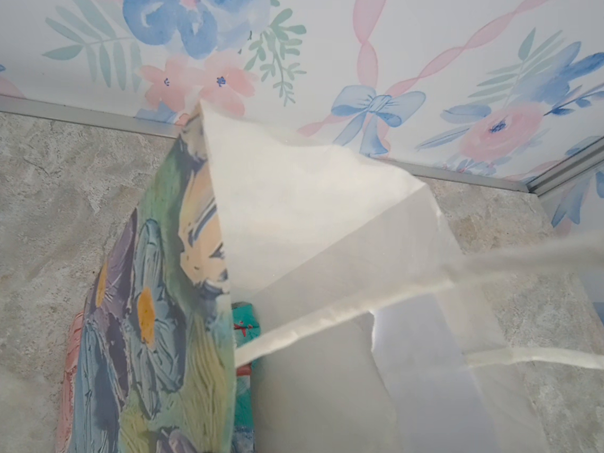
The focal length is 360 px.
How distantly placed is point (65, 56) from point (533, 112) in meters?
0.703

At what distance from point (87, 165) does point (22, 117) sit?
0.086 metres

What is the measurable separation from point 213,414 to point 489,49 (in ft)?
1.948

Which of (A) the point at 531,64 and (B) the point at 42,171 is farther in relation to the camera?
(A) the point at 531,64

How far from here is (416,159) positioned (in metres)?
0.719

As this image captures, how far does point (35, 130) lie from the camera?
35.0 cm

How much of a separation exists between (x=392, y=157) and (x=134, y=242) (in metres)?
0.614

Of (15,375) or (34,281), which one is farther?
(34,281)

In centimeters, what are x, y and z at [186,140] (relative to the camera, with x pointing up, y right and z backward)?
(2.7, -3.9, -11.8)

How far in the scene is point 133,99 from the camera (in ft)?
1.410

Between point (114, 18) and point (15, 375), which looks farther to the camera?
point (114, 18)

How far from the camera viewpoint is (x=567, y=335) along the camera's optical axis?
0.680 metres

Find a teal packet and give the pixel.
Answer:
[244, 326]

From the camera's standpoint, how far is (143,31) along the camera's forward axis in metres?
0.374

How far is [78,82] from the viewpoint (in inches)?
15.27

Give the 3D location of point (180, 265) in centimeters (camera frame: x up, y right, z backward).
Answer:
(-1.1, -3.6, -10.0)

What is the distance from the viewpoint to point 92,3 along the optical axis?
334 mm

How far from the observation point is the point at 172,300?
0.327 ft
